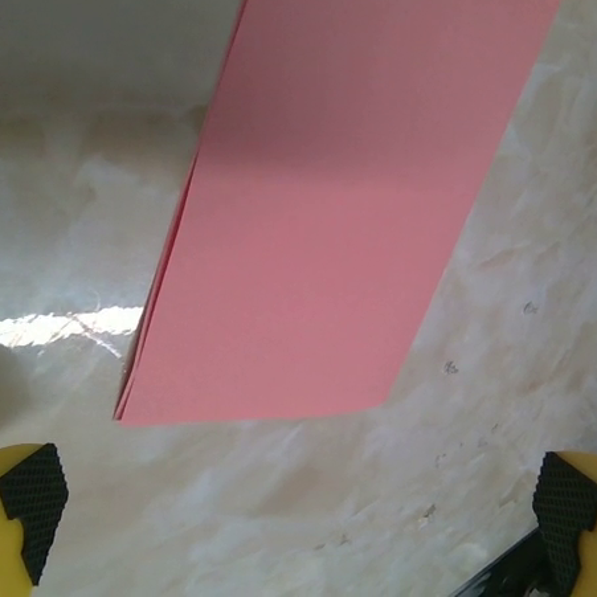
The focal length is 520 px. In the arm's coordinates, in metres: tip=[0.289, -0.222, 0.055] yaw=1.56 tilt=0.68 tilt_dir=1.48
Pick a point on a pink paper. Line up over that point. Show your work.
Pink paper: at (373, 74)
Spot straight below the gripper: (187, 361)
Gap right in the picture ≈ 0.054 m
Gap up in the picture ≈ 0.060 m
Picture right, in the arm's axes = (cos(yaw), sin(yaw)) = (cos(1.56), sin(1.56)) = (0.011, 1.000)
Picture up, in the arm's axes = (-sin(yaw), cos(yaw)) = (-1.000, 0.011)
Move = gap right × picture right + gap up × picture up = 0.054 × (0.011, 1.000) + 0.060 × (-1.000, 0.011) = (-0.059, 0.055) m
Goal = tip + move = (0.289, -0.222) + (-0.059, 0.055) = (0.230, -0.167) m
Length of the move = √((-0.059)² + 0.055²) = 0.081 m
Lined up before the move (within 0.02 m)? 0.081 ≥ 0.02, so no
